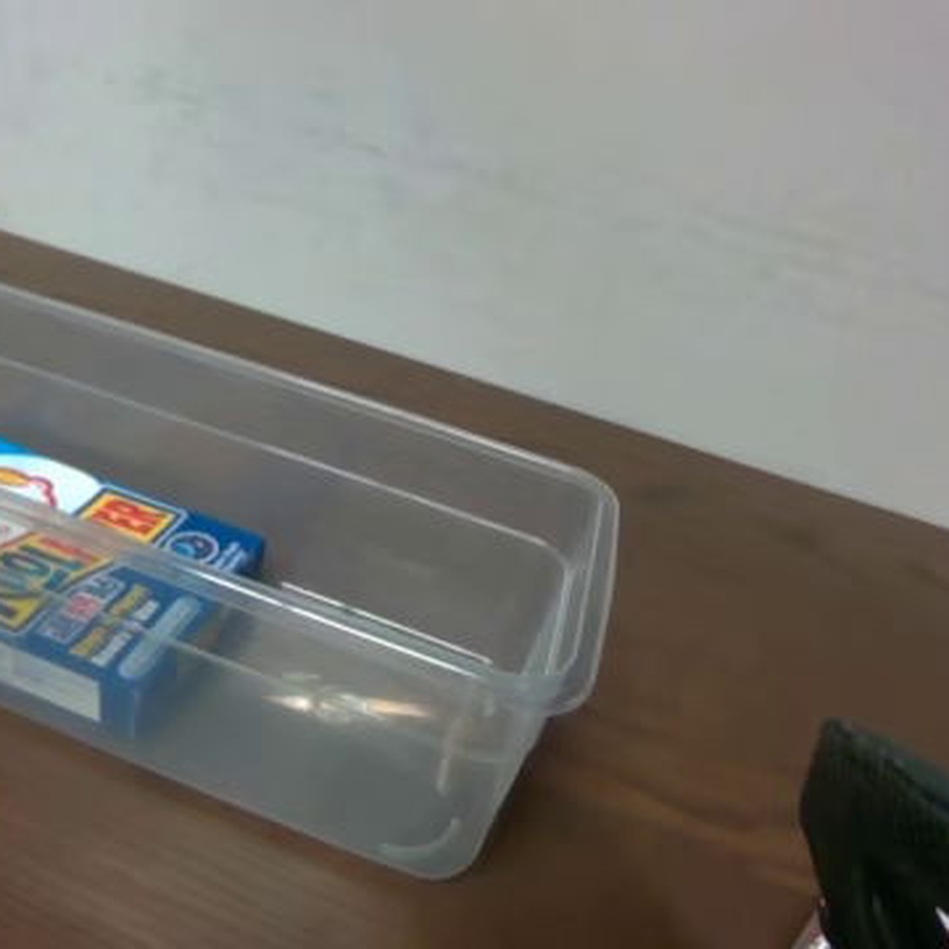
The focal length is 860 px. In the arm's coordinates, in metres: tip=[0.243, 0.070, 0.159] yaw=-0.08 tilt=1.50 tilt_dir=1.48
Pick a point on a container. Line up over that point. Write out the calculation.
Container: at (396, 662)
Where the gripper would land: below the picture
Gap right in the picture ~ 0.015 m
Gap up in the picture ~ 0.109 m
Picture right, in the arm's axes = (cos(yaw), sin(yaw)) = (cos(-0.08), sin(-0.08)) = (0.997, -0.080)
Picture up, in the arm's axes = (-sin(yaw), cos(yaw)) = (0.080, 0.997)
Move = gap right * picture right + gap up * picture up = 0.015 * (0.997, -0.080) + 0.109 * (0.080, 0.997) = (0.024, 0.107) m
Target = tip + move = (0.243, 0.070) + (0.024, 0.107) = (0.267, 0.177) m
Length of the move = sqrt(0.024**2 + 0.107**2) = 0.110 m
Lined up already (within 0.02 m)? 0.110 >= 0.02, so no
